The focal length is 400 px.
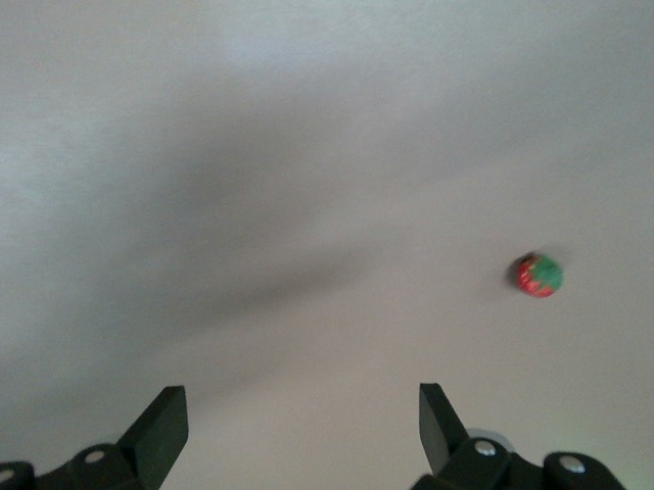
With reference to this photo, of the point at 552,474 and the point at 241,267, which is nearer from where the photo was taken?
the point at 552,474

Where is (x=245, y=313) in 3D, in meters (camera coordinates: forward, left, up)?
(0.324, 0.069, -0.055)

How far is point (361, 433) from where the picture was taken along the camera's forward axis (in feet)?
1.31

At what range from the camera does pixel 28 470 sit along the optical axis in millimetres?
99

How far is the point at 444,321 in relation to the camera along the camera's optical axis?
344mm

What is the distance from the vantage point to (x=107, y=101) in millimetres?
247

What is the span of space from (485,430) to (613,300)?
0.594 ft

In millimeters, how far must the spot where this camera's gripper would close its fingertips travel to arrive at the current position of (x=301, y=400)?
226

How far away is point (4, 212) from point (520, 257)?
38.7cm

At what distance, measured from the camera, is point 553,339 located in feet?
1.19

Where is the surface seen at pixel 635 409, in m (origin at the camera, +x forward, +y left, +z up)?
(0.416, -0.324, -0.174)

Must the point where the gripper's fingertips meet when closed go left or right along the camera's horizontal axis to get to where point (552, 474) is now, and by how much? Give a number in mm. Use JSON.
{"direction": "right", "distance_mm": 64}

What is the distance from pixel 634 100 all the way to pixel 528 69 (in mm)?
83

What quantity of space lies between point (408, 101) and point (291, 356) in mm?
228

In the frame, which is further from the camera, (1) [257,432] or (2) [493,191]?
(1) [257,432]

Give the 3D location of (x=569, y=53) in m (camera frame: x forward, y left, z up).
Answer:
(0.255, -0.156, 0.126)

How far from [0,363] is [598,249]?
1.660 ft

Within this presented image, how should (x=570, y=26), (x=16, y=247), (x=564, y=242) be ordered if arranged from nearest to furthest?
(x=570, y=26), (x=16, y=247), (x=564, y=242)

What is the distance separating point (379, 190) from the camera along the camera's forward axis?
0.941ft

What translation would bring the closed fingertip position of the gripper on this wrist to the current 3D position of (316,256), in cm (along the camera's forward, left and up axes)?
(14.3, -0.1, 5.2)

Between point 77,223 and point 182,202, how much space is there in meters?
0.08

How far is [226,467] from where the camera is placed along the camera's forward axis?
0.40 m

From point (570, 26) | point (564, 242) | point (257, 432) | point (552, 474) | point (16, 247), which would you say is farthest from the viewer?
point (257, 432)

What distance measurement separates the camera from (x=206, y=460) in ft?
1.30

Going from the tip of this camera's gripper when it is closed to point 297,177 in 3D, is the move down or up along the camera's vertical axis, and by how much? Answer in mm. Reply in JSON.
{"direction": "up", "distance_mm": 108}

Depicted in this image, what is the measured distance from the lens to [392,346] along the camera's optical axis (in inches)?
13.87
